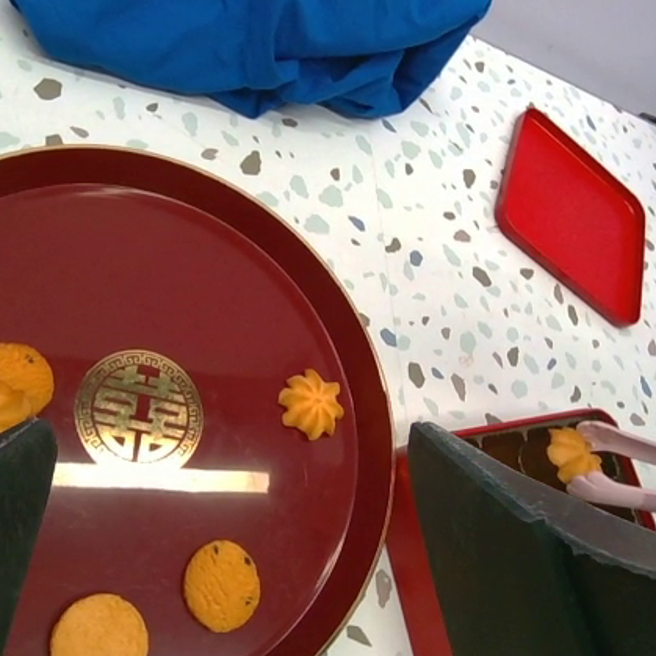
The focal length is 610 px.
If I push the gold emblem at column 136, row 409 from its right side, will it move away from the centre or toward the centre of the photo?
Away from the centre
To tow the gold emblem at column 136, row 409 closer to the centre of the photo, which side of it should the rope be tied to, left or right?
Right
